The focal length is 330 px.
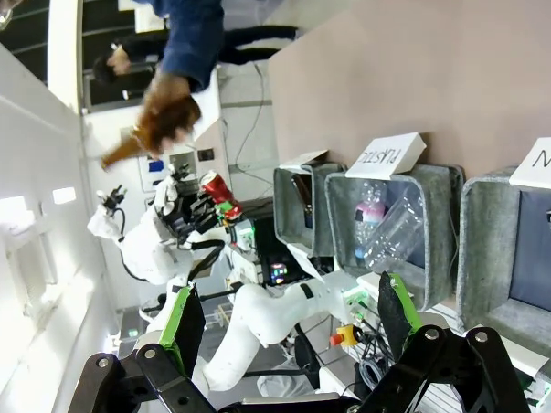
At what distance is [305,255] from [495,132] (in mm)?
521

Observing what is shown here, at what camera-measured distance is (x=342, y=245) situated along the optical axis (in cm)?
71.6

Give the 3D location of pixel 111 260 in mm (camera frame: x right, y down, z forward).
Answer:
(-2823, 925, 5159)

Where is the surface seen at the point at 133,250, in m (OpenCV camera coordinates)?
(-0.393, 0.122, 0.858)

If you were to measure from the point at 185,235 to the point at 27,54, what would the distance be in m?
5.377

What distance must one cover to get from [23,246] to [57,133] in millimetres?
2114

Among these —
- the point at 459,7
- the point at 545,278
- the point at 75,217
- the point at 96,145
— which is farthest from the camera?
the point at 96,145

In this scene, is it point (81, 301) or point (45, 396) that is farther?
point (81, 301)

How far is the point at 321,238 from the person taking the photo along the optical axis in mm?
754

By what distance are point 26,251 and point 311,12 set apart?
120.13 inches

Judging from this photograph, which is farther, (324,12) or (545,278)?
(324,12)

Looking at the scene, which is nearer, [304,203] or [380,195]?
[380,195]

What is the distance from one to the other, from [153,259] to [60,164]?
3.912 meters

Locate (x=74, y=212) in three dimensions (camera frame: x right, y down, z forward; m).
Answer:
(-2.808, 0.074, 4.045)

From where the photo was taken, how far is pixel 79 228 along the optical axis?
4.075m

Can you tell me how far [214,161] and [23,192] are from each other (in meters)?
1.964

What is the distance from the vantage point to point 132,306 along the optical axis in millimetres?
5419

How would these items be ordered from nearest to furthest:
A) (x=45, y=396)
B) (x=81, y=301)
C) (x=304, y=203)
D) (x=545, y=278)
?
1. (x=545, y=278)
2. (x=304, y=203)
3. (x=45, y=396)
4. (x=81, y=301)

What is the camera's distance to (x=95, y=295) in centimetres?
414.0

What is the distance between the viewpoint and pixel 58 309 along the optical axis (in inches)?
104.79

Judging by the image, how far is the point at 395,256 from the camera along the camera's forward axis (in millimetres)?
620

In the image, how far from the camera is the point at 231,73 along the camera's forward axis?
261.5 cm

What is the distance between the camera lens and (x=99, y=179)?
5.166 meters
